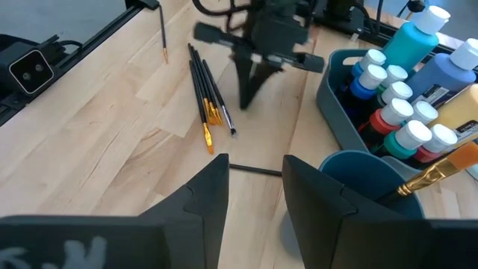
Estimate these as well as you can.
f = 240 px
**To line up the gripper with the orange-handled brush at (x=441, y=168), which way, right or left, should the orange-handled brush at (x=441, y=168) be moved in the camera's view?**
Left

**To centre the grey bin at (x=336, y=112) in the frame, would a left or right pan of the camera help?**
Right

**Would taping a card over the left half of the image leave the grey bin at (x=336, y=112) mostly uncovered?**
Yes

